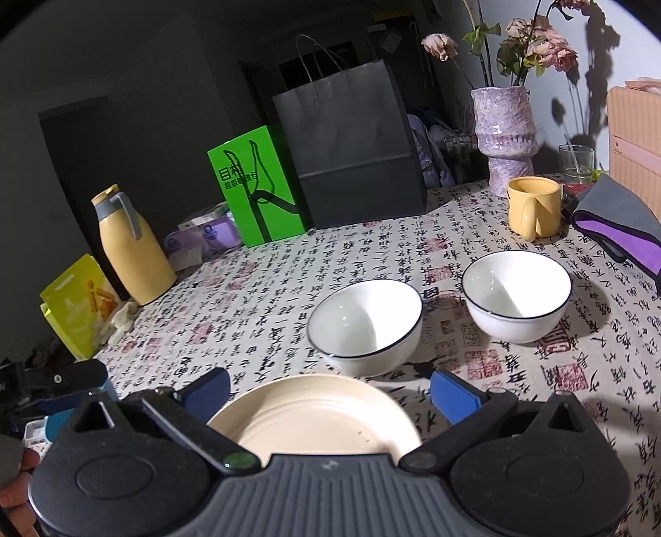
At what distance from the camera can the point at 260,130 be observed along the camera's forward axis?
23.75 inches

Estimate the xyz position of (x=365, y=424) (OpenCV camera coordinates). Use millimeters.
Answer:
(29, 107, 244)

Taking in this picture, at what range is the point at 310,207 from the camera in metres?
0.695

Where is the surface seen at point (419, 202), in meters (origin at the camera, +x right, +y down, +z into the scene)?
(0.184, -0.201, 0.600)

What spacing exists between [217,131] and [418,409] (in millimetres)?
3086

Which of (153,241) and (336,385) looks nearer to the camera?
(336,385)

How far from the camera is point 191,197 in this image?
2.845m

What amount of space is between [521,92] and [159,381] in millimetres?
847

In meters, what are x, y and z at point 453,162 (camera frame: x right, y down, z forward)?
(0.834, -0.932, 1.841)

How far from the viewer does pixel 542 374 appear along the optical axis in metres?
0.234

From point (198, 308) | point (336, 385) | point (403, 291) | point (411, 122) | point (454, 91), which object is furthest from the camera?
point (454, 91)

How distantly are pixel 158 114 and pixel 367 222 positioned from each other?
3.021 m

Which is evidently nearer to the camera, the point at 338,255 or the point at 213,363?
the point at 213,363

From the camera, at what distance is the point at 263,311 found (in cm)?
49.3

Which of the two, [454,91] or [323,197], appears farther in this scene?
[454,91]

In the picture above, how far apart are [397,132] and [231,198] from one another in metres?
0.433

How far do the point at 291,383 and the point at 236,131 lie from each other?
309.0 centimetres

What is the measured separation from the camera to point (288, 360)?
374 mm

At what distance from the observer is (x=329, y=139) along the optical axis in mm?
585

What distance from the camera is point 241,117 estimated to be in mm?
2743

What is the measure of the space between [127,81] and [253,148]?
3.112m

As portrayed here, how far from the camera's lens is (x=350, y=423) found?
251 millimetres

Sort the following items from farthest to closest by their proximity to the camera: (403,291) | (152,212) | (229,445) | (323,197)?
(152,212)
(323,197)
(403,291)
(229,445)
